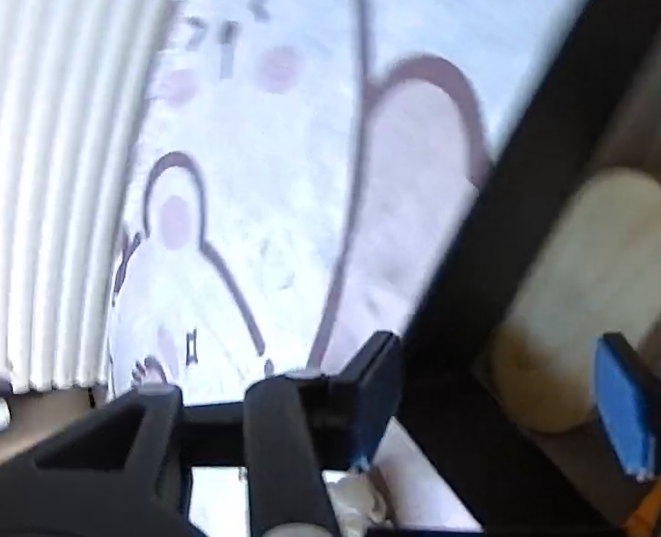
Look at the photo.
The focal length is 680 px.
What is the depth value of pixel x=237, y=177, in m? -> 0.428 metres from the camera.
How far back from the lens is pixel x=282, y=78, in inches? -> 15.0 inches from the camera.
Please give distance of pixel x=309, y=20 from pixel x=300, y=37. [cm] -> Close to 1.1 centimetres.
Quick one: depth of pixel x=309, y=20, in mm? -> 360 millimetres from the camera.
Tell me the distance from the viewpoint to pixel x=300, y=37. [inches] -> About 14.5 inches from the camera.
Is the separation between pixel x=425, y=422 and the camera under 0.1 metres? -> No
